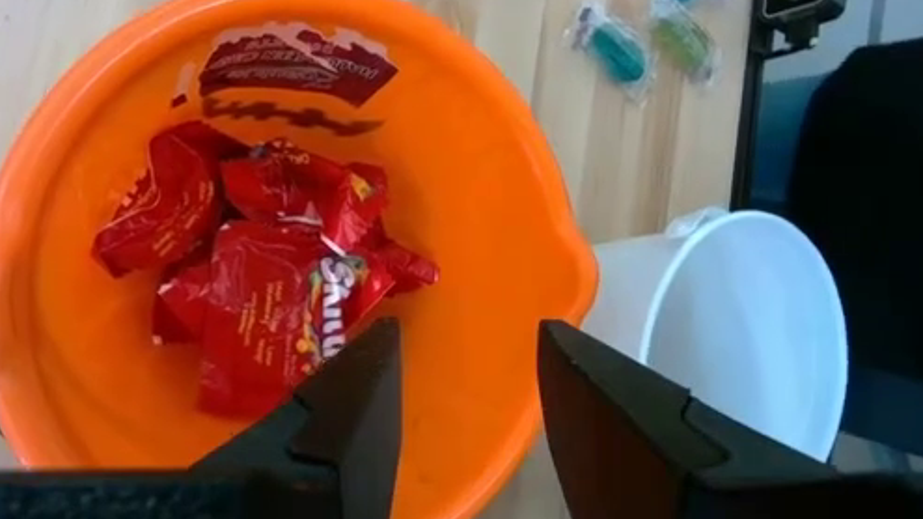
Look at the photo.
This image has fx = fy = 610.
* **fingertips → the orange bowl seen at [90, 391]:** 12 cm
